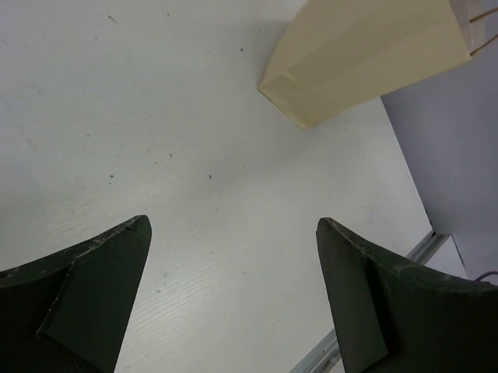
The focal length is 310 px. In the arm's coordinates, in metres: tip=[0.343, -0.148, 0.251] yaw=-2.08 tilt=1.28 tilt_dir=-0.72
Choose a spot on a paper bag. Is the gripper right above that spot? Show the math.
Paper bag: pixel (346, 52)
Going straight down, the gripper lands at: (118, 262)
Offset right in the picture ~ 0.219 m
Offset up in the picture ~ 0.275 m
Picture right, in the arm's axes = (cos(yaw), sin(yaw)) = (cos(-2.08), sin(-2.08)) = (-0.487, -0.873)
Picture up, in the arm's axes = (-sin(yaw), cos(yaw)) = (0.873, -0.487)
Move = offset right * picture right + offset up * picture up = 0.219 * (-0.487, -0.873) + 0.275 * (0.873, -0.487) = (0.133, -0.325) m
New position = tip + move = (0.343, -0.148) + (0.133, -0.325) = (0.476, -0.473) m
Length of the move = sqrt(0.133**2 + (-0.325)**2) = 0.351 m
Lined up (within 0.02 m)? 0.351 >= 0.02, so no
